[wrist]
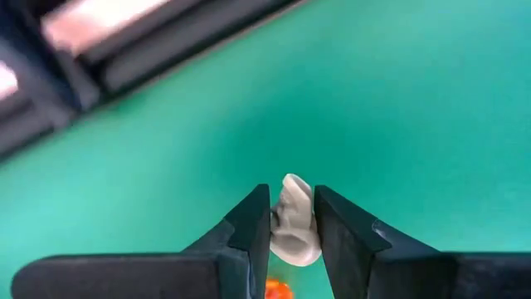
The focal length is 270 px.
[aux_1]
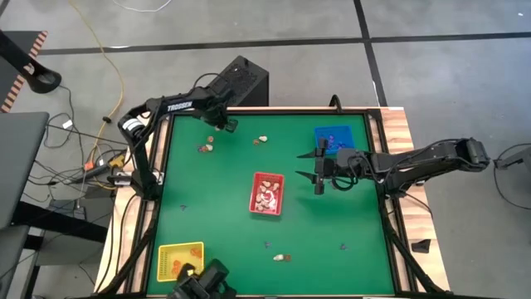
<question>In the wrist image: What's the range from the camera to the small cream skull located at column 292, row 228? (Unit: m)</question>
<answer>0.102 meters.</answer>
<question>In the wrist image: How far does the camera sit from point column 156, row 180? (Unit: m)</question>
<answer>0.118 meters.</answer>
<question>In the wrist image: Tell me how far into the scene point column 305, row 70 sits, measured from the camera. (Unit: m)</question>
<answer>0.110 meters.</answer>
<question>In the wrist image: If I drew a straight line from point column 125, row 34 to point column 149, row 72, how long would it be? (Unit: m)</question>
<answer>0.016 meters.</answer>
